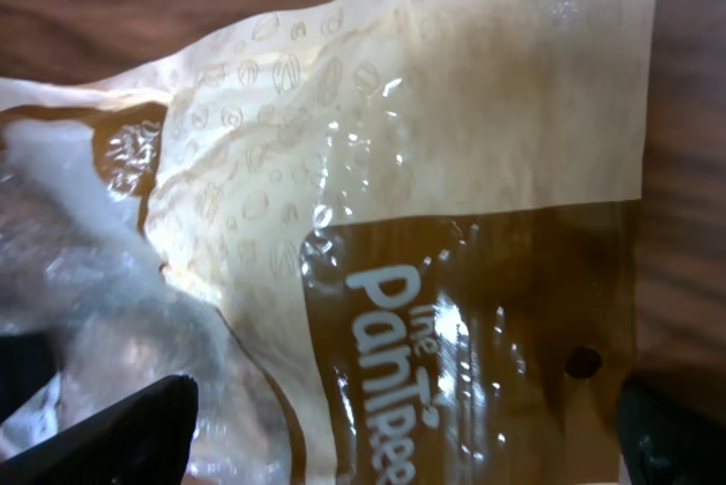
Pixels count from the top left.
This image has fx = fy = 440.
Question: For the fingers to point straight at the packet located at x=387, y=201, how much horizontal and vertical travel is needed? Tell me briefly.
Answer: Move the gripper 0.004 m to the left and 0.042 m up.

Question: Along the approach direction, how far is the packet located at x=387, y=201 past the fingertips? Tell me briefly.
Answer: About 0.009 m along the axis.

